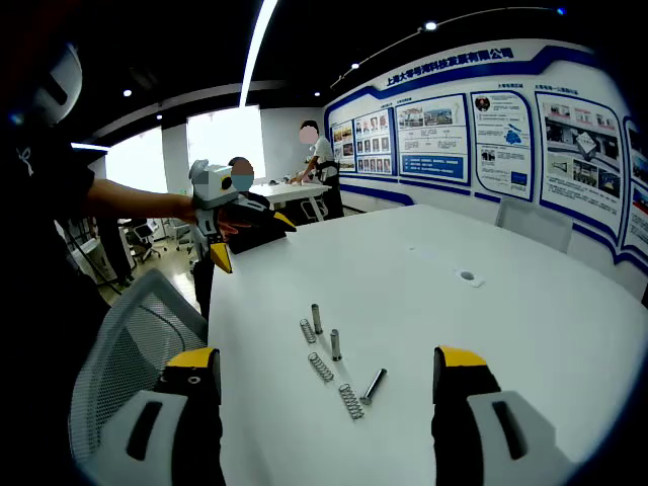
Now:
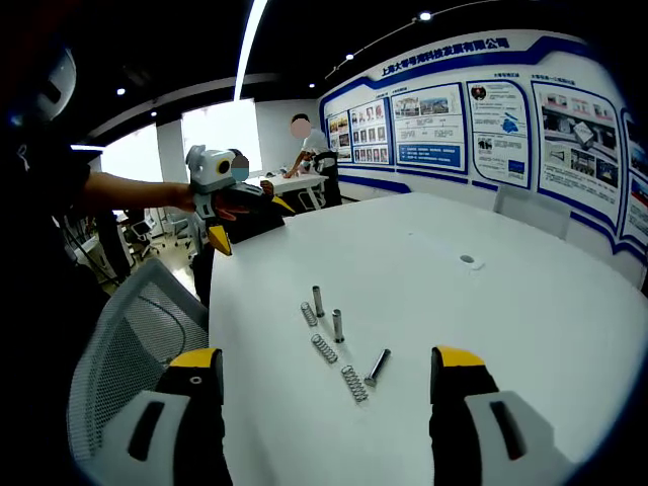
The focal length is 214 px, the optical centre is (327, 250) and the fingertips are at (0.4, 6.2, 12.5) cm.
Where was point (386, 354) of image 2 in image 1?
[383, 373]
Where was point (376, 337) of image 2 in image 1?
[373, 356]
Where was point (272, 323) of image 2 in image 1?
[271, 338]
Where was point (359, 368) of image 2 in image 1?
[356, 386]
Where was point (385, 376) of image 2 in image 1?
[381, 395]
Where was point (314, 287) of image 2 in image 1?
[313, 305]
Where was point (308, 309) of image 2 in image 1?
[307, 326]
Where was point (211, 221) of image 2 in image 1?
[212, 238]
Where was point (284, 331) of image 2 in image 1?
[282, 347]
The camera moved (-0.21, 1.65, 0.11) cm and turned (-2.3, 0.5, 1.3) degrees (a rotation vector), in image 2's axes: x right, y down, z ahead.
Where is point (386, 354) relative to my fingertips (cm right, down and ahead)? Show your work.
In image 1: (383, 373)
Lens distortion: too large to triangulate
Estimated depth ≈ 26.2 cm
Right of the camera ≈ 8.1 cm
Down from the camera ≈ 14.2 cm
Offset = (right, down, depth) - fingertips = (8.1, 14.2, 26.2) - (0.4, 6.2, 12.5) = (7.7, 8.0, 13.7) cm
Between the fingers? no
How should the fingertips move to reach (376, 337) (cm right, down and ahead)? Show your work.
In image 1: (373, 356)
Lens distortion: small
With the camera's turn undone = (373, 356) rotated by (2.3, -0.5, -1.3) degrees = (372, 344)
Disparity in y = 344 - 337 = 7 px, too small to triangulate
Estimated depth ≈ 30.0 cm
Right of the camera ≈ 7.3 cm
Down from the camera ≈ 13.2 cm
Offset = (right, down, depth) - fingertips = (7.3, 13.2, 30.0) - (0.4, 6.2, 12.5) = (6.9, 7.0, 17.5) cm
Between the fingers? no
